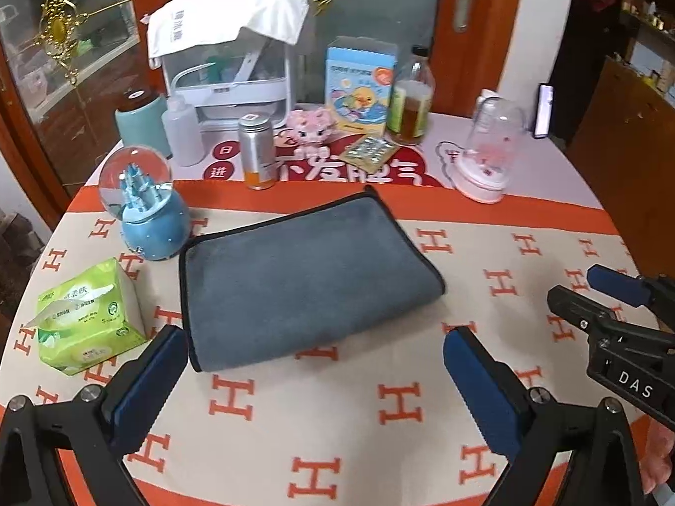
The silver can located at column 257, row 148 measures 5.2 centimeters across.
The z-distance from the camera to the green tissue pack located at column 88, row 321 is 26.2 centimeters.
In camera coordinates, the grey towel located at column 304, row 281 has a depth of 35.9 centimeters.
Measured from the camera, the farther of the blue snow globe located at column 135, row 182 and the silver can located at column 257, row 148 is the silver can.
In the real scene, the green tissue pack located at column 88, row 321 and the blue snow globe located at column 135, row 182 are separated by 17.5 centimeters, point to point.
